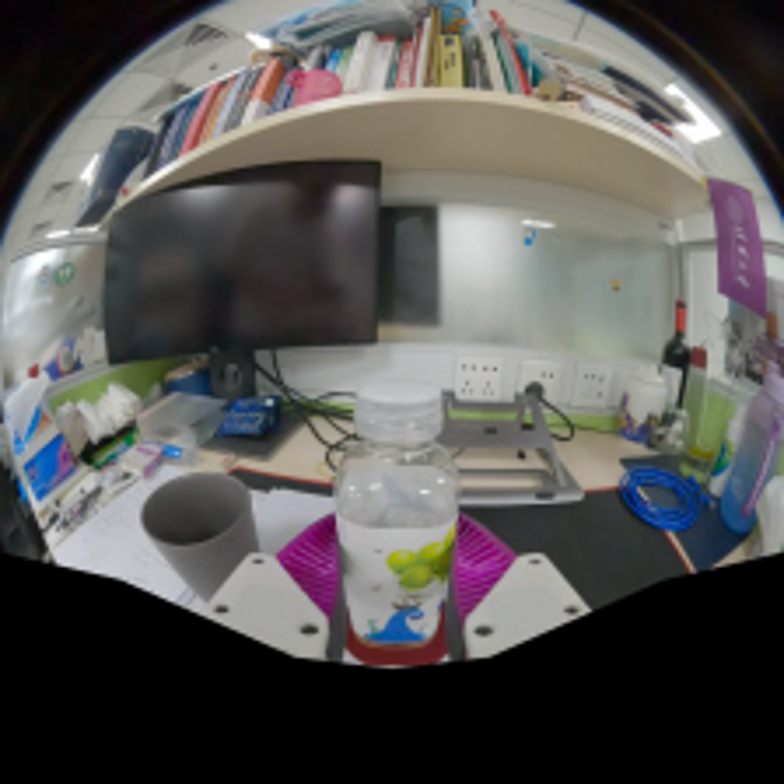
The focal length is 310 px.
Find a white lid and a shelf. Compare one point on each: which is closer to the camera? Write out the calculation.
White lid: at (400, 418), depth ≈ 10.3 cm
Shelf: at (386, 134), depth ≈ 30.9 cm
Compare the depths: 10.3 < 30.9
Answer: white lid
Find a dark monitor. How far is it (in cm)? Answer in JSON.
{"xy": [246, 260], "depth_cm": 41.6}
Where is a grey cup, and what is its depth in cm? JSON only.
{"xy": [201, 530], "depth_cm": 19.1}
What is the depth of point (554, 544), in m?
0.251
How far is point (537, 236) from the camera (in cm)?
46.0
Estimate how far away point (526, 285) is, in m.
0.492
